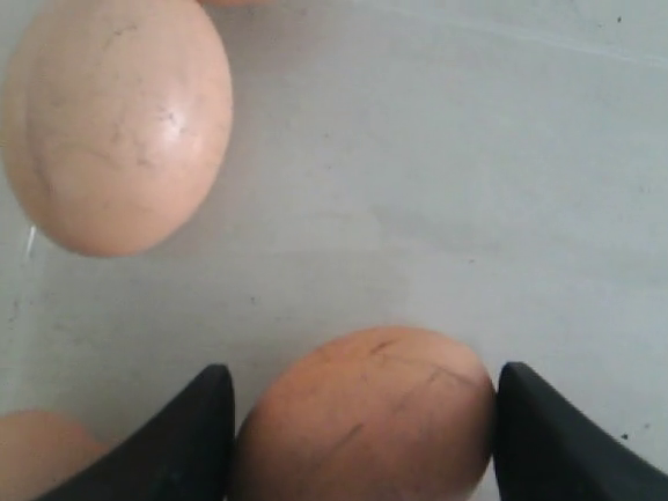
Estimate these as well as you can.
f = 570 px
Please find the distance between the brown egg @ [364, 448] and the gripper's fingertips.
2.1 cm.
